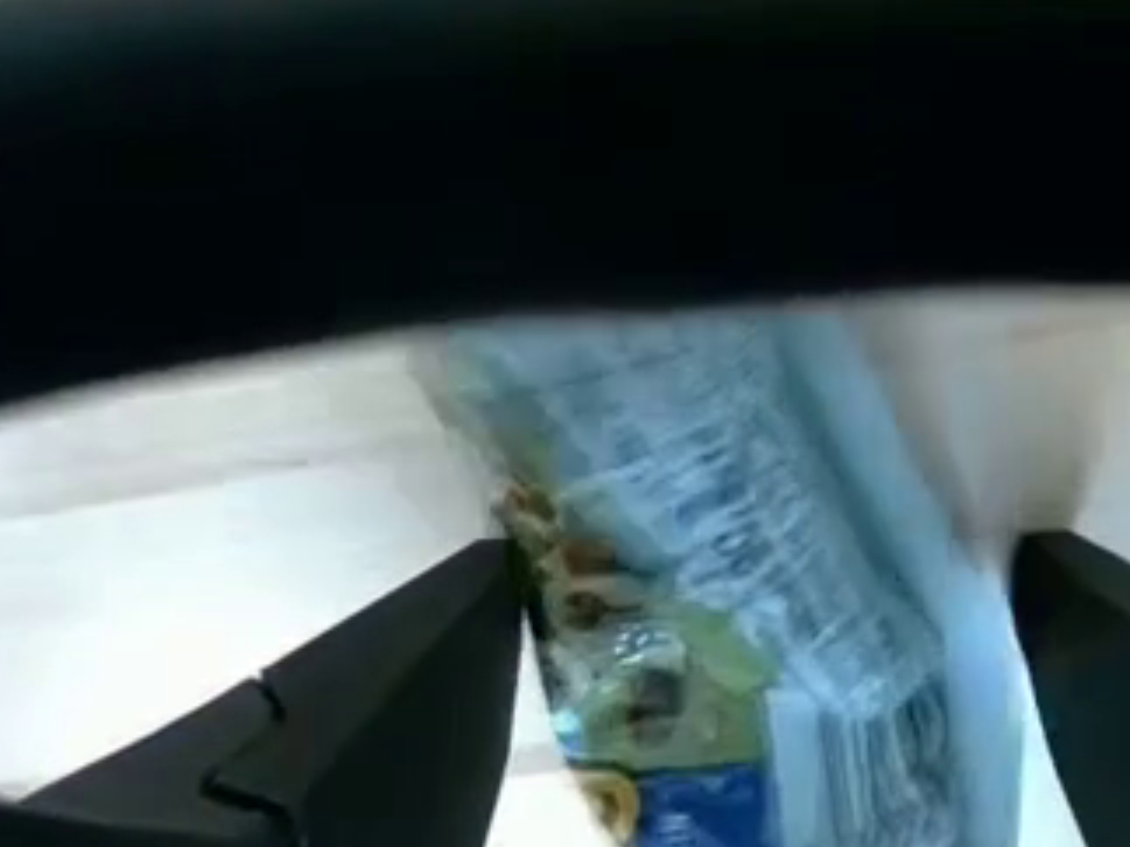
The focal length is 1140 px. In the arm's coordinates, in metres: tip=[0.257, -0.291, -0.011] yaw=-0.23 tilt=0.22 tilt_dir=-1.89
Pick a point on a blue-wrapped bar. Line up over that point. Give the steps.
Blue-wrapped bar: pixel (743, 628)
Where the gripper would land: (784, 593)
Gap right in the image ≈ -0.003 m
Gap up in the image ≈ 0.000 m
Image right, in the arm's axes = (cos(yaw), sin(yaw)) = (cos(-0.23), sin(-0.23)) = (0.974, -0.228)
Image up, in the arm's axes = (-sin(yaw), cos(yaw)) = (0.228, 0.974)
Move = gap right × image right + gap up × image up = -0.003 × (0.974, -0.228) + 0.000 × (0.228, 0.974) = (-0.003, 0.001) m
Target = tip + move = (0.257, -0.291) + (-0.003, 0.001) = (0.254, -0.290) m
Distance to move = √((-0.003)² + 0.001²) = 0.003 m
Lined up before the move (within 0.02 m)? 0.003 < 0.02, so yes
